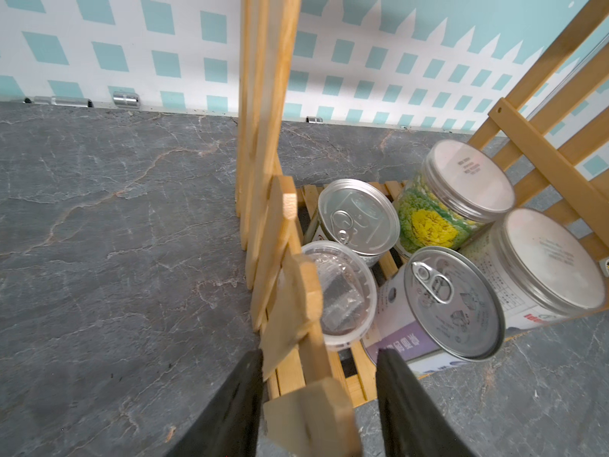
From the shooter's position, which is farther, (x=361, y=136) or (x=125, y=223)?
(x=361, y=136)

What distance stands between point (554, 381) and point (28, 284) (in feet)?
1.661

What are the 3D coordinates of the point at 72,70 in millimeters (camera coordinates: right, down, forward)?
(-282, -181, 320)

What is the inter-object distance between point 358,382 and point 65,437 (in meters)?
0.199

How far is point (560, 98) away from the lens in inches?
8.87

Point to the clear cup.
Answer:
(337, 292)

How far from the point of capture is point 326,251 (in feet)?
0.606

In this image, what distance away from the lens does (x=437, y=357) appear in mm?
160

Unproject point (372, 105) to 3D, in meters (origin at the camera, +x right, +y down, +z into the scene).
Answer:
(0.129, -0.216, 0.465)

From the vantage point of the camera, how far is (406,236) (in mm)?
266

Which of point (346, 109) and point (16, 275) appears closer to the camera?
point (16, 275)

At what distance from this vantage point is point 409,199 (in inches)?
9.81

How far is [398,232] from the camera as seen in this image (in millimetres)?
217

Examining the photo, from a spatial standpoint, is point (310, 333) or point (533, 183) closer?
point (310, 333)

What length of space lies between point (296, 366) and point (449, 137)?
0.502m

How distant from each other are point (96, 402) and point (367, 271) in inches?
8.03

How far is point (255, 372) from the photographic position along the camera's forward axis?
0.087m

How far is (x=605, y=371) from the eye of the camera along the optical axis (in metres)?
0.292
